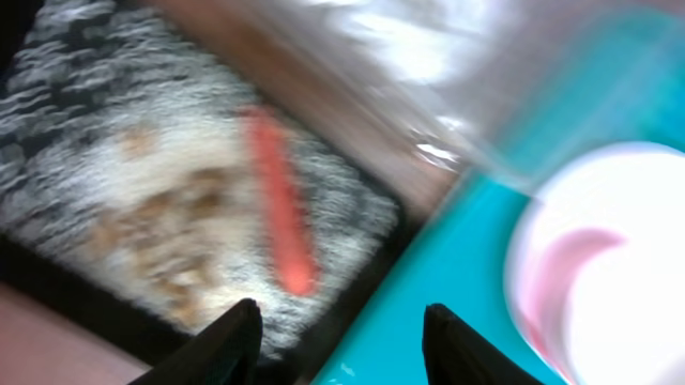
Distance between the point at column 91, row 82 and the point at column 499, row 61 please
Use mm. 268 mm
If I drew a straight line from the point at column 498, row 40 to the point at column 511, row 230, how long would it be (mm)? 139 mm
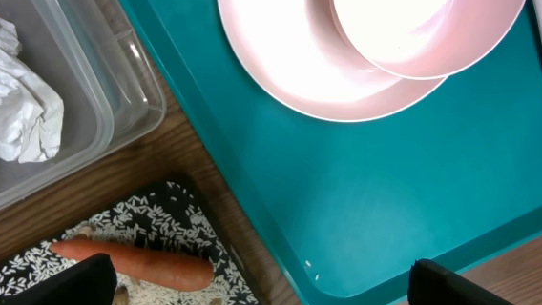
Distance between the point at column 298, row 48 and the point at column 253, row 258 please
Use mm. 183 mm
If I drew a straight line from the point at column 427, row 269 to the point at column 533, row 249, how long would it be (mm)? 287 mm
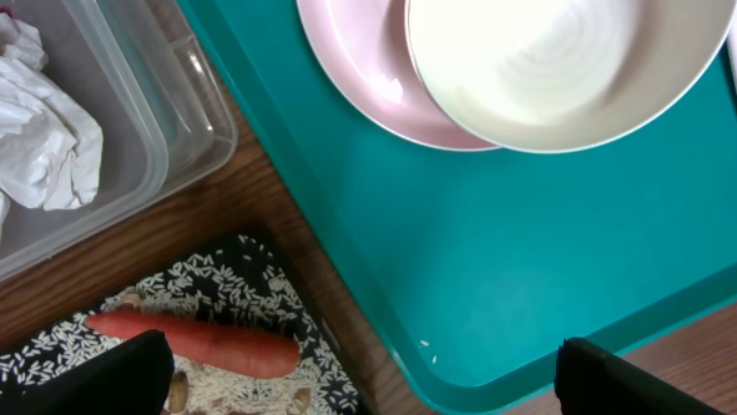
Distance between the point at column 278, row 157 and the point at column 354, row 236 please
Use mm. 68 mm
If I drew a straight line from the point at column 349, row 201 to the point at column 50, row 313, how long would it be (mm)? 214 mm
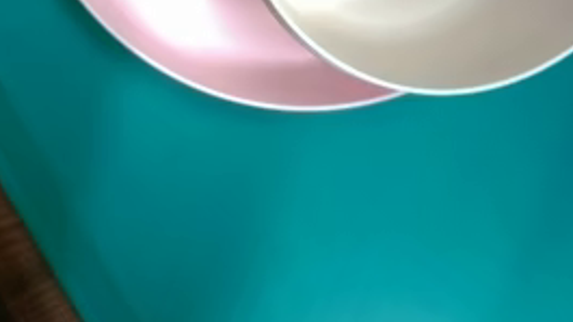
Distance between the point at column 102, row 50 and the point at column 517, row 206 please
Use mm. 162 mm
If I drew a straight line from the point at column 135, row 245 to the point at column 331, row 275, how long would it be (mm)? 75 mm
